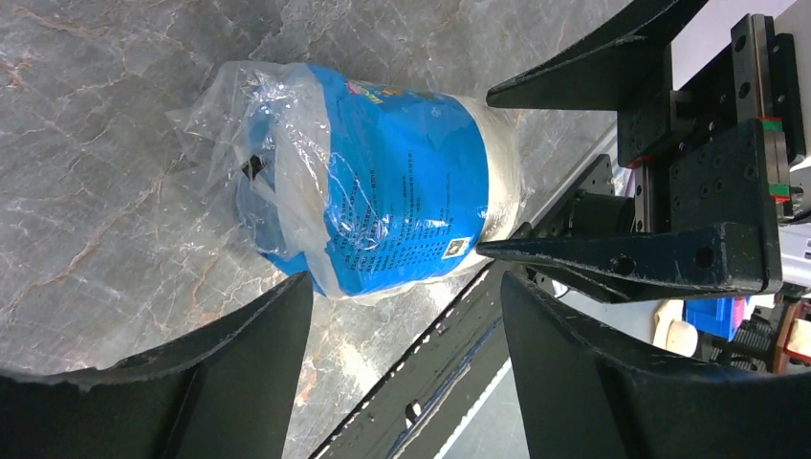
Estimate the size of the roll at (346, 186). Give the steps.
Real span ≈ 18.1 cm
Opposite edges: (189, 153), (513, 221)
Span in the image = sqrt((513 - 189)^2 + (221 - 153)^2) = 331 px
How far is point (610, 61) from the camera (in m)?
0.205
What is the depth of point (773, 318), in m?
2.608
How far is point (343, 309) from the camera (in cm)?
29.9
